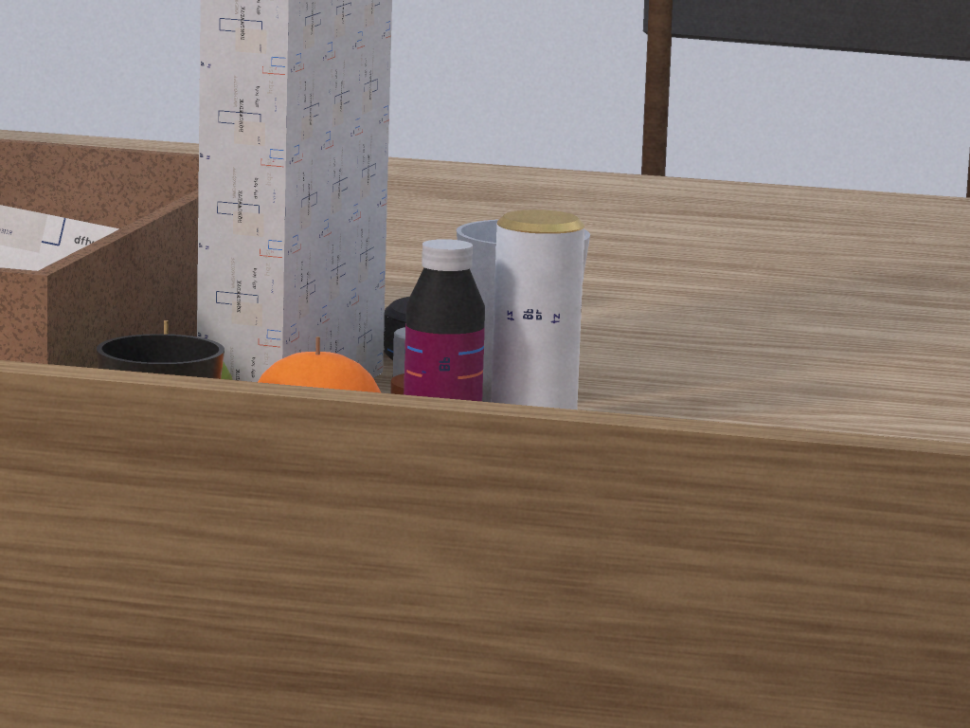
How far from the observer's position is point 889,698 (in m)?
1.31

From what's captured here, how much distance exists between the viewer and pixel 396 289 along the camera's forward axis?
7.424ft

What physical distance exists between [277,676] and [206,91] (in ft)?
1.75

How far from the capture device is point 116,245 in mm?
1817

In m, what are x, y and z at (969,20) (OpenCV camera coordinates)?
(0.536, -0.380, 3.390)

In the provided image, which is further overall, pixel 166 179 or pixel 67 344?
pixel 166 179

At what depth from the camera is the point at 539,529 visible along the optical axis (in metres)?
1.33

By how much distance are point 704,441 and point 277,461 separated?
0.19 metres

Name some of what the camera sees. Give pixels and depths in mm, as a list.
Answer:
- bottle (445, 326): 1814 mm

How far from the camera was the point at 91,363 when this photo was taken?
179.4cm

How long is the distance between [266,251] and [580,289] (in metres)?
0.19

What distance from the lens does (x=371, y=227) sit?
6.441 ft

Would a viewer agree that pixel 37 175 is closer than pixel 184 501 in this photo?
No

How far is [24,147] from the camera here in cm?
212.5

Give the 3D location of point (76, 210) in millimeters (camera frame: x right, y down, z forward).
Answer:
(-283, -106, 2126)

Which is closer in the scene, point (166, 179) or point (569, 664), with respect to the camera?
point (569, 664)

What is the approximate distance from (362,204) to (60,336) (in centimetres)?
27.1

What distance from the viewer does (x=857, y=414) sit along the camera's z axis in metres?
1.95
